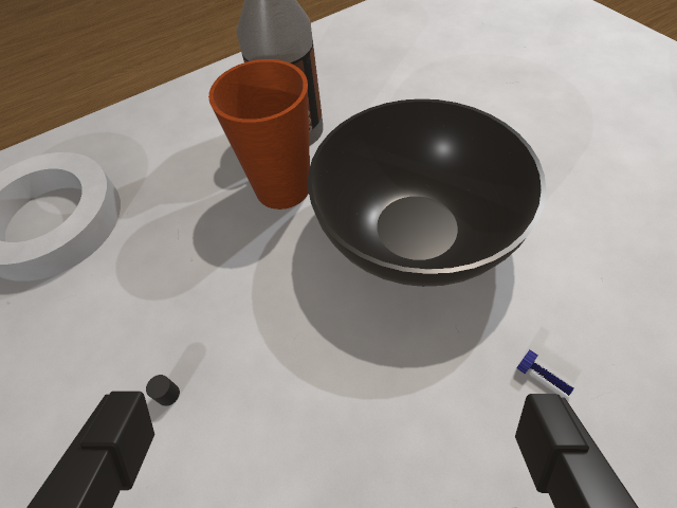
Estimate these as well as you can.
The straight-line distance between the cup at 272,138 and the surface at 607,404 is 26.5cm.
Depth comparison of the surface at 42,106 and the cup at 272,138: the farther is the surface at 42,106.
From where the picture was taken, the cap at 162,389 is about 27.6cm away.
The camera sees the bottle at 284,41 at a depth of 32.6cm.
Going straight from the bolt at 543,372 to the bottle at 284,41 covers 28.2cm.
Of the two, the bowl at 425,191 and the bolt at 543,372, the one nearest the camera is the bolt.
In camera coordinates, the surface at 506,61 has a depth of 45.9cm.
